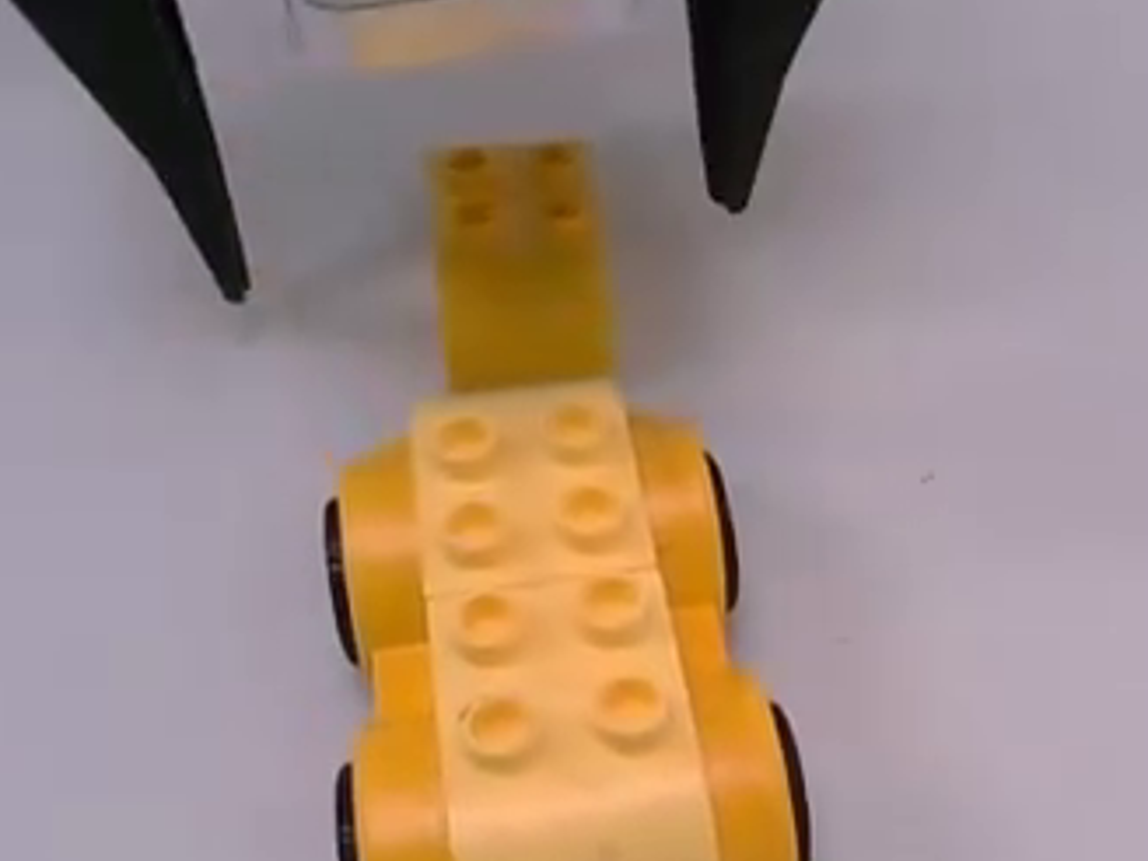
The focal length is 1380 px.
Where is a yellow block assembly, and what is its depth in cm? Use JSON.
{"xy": [572, 813], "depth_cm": 16.6}
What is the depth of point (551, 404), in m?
0.203
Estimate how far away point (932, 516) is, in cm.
24.7
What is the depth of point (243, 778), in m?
0.209
